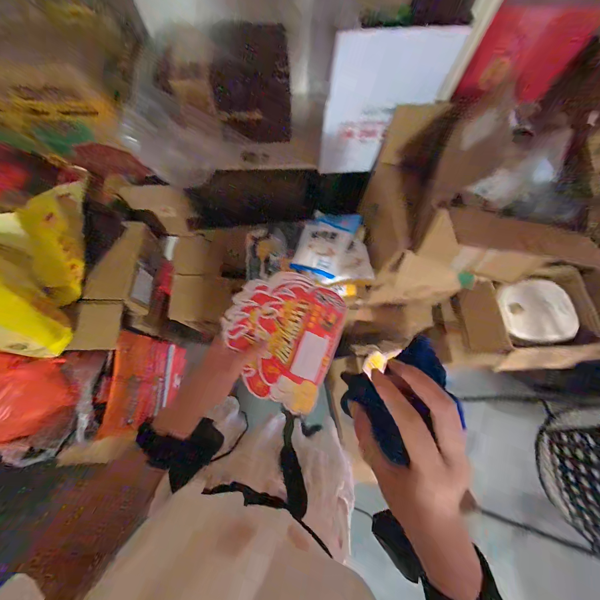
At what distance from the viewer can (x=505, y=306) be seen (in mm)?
1019

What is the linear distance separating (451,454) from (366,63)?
76.4cm

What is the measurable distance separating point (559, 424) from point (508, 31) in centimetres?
115.1

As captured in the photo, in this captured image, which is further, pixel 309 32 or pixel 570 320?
pixel 570 320

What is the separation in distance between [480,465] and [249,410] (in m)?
1.24

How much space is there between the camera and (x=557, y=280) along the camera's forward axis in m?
0.94

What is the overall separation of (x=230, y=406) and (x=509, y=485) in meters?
1.30

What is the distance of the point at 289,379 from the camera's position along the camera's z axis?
1.300 feet

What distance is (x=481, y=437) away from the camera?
1131 mm

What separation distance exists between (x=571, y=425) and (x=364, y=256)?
78.7 cm

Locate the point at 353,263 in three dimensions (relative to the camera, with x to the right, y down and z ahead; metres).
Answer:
(0.153, -0.104, 0.766)

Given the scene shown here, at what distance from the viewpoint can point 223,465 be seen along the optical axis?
329 millimetres

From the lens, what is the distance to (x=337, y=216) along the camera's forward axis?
0.79m

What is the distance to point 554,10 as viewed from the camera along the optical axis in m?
0.68

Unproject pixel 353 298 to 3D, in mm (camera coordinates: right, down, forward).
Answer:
(175, -5, 873)

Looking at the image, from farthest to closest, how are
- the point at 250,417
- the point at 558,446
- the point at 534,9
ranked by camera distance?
the point at 558,446
the point at 534,9
the point at 250,417

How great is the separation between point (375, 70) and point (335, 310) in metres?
0.59

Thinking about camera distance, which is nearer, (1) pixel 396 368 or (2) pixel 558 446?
(1) pixel 396 368

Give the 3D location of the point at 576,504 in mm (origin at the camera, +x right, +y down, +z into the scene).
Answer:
(774, 573, 753)

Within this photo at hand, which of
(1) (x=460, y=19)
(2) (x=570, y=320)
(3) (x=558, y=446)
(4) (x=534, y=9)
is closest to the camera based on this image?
(1) (x=460, y=19)

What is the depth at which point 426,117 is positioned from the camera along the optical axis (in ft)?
2.08

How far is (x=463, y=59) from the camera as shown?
0.55m
